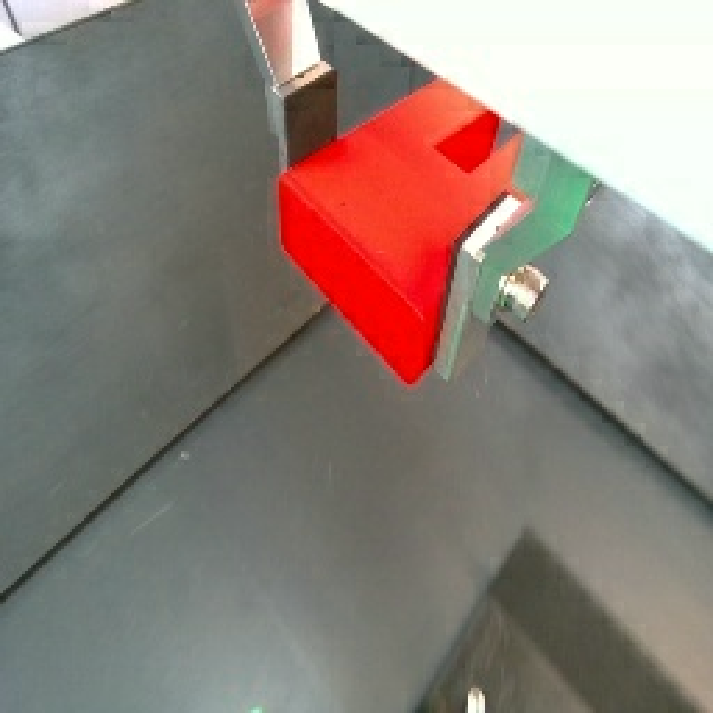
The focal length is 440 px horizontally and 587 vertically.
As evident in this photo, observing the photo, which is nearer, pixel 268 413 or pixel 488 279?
pixel 488 279

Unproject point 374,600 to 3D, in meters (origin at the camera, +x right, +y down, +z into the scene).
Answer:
(0.017, 0.114, 0.275)

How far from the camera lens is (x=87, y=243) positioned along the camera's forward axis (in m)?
0.284

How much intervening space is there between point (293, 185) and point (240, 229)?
20.5 cm

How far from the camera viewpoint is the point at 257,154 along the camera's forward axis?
0.340m

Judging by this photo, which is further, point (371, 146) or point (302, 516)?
point (302, 516)

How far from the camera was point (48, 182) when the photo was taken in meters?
0.272

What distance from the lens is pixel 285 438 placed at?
0.327 metres

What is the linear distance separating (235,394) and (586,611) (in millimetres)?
259

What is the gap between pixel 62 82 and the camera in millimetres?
274

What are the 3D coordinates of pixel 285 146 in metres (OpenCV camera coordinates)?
(-0.021, -0.054, 0.146)

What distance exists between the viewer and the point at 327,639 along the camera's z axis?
264 millimetres

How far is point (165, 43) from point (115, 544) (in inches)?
10.30

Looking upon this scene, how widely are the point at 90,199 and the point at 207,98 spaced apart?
9.9 cm

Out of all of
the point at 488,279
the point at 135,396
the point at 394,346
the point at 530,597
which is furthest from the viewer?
the point at 135,396

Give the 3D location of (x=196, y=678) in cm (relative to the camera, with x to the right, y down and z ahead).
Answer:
(-8.9, 14.0, 25.4)

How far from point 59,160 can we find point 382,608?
0.295 metres

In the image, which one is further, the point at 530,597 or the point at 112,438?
the point at 112,438

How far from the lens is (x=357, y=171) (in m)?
0.150

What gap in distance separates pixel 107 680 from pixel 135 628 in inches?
0.94

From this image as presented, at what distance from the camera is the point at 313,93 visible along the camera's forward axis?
14.3 centimetres

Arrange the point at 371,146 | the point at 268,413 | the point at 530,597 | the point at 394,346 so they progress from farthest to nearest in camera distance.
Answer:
the point at 268,413 → the point at 530,597 → the point at 371,146 → the point at 394,346

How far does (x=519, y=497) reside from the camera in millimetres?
308
